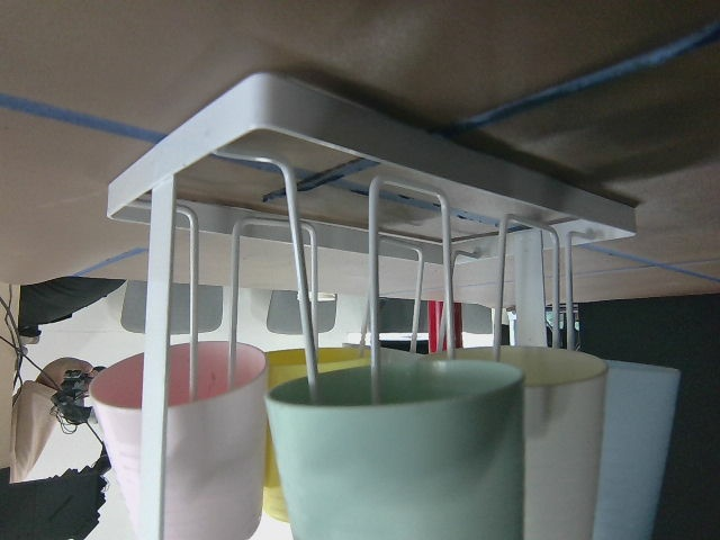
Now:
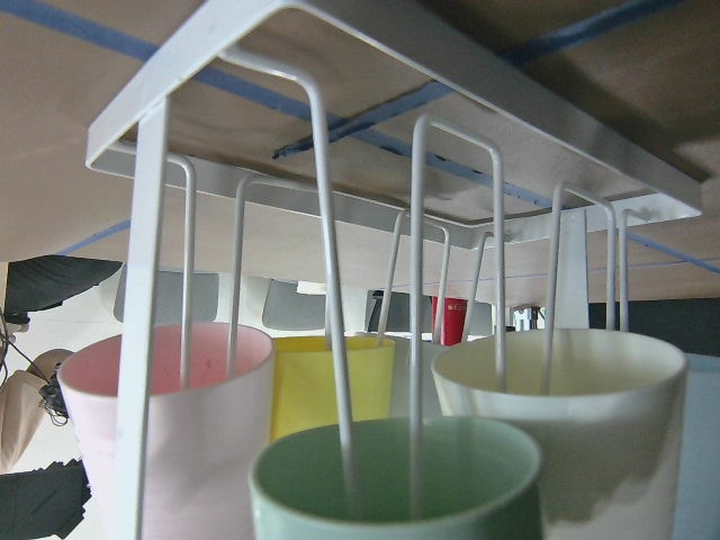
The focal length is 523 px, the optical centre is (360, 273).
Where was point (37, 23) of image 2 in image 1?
[73, 124]
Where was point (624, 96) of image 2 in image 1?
[542, 154]
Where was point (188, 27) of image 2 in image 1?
[189, 126]
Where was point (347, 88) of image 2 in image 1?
[317, 155]
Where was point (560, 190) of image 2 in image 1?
[505, 221]
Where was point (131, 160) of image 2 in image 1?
[145, 213]
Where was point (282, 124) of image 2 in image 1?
[268, 178]
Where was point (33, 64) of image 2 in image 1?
[66, 147]
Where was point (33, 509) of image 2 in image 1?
[50, 515]
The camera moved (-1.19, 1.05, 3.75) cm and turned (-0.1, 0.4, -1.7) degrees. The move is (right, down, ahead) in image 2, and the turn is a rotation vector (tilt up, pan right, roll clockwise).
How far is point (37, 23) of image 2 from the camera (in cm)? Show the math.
In image 1: (73, 124)
Lens distortion: small
With the camera's turn undone = (73, 124) rotated by (0.1, -0.4, 1.7) degrees = (73, 114)
Parallax in y = 114 - 23 = 91 px
Pixels from centre = 114 - 273 = -159 px
Depth = (focal length × move down - pixels from centre × move ahead) / parallax = (523 × 1.05 - (-159) × 3.75) / 91 = (549.15 - (-596.25)) / 91 = 1145.4 / 91 = 12.6 cm
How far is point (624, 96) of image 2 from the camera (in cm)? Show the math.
In image 1: (542, 154)
Lens distortion: small
With the camera's turn undone = (542, 154) rotated by (0.1, -0.4, 1.7) degrees = (541, 159)
Parallax in x = 541 - 624 = -83 px
Pixels from centre = 541 - 360 = 181 px
Depth = (focal length × move right - pixels from centre × move ahead) / parallax = (523 × (-1.19) - 181 × 3.75) / (-83) = (-622.37 - 678.75) / (-83) = -1301.12 / (-83) = 15.7 cm
